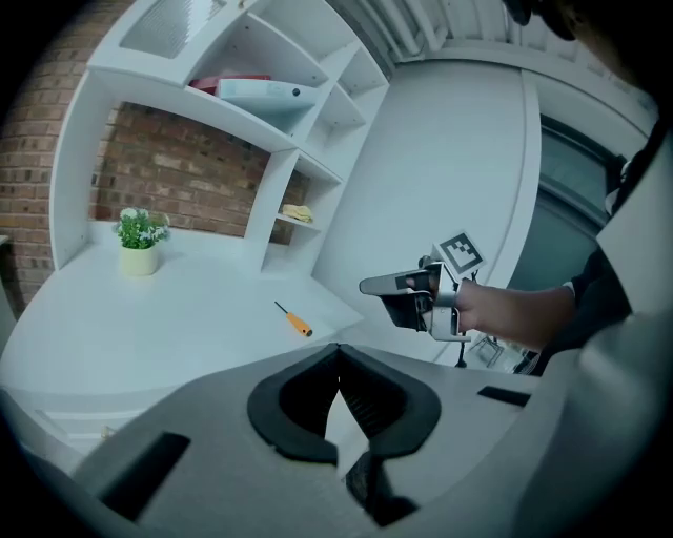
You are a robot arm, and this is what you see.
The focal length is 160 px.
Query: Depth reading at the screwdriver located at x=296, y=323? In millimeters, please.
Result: 422 millimetres.
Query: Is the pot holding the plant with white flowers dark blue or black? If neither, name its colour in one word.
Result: Cream
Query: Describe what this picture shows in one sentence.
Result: A gripper's black fingers point toward a white desk with shelves, a potted plant and an orange-handled tool on it, while a person's arm with a hand-worn device and a square black-and-white marker reaches in from the right.
